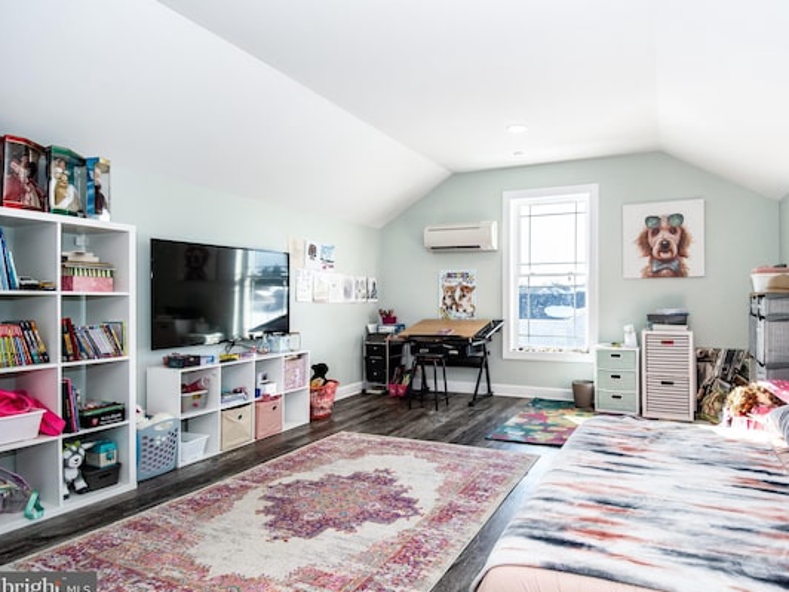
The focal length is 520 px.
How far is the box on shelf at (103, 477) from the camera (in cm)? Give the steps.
Endpoints: (80, 477), (120, 475)
Physical span ≈ 23.3 cm
Span in pixels = √((120 − 80)² + (477 − 475)²) = 40 px
Distance from the camera = focal length × physical span / span in pixels = 520 × 23.3 / 40 = 302.9 cm
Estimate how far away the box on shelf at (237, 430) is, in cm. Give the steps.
Endpoints: (236, 407), (236, 448)
Physical span ≈ 32.5 cm
Span in pixels = 448 − 407 = 41 px
Distance from the camera = focal length × physical span / span in pixels = 520 × 32.5 / 41 = 412.2 cm
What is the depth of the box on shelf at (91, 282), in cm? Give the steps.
Endpoints: (61, 282), (114, 285)
Physical span ≈ 30.9 cm
Span in pixels = √((114 − 61)² + (285 − 282)²) = 53 px
Distance from the camera = focal length × physical span / span in pixels = 520 × 30.9 / 53 = 303.2 cm
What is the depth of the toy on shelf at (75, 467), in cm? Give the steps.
Endpoints: (72, 442), (76, 492)
Physical span ≈ 28.7 cm
Span in pixels = √((76 − 72)² + (492 − 442)²) = 50 px
Distance from the camera = focal length × physical span / span in pixels = 520 × 28.7 / 50 = 298.5 cm
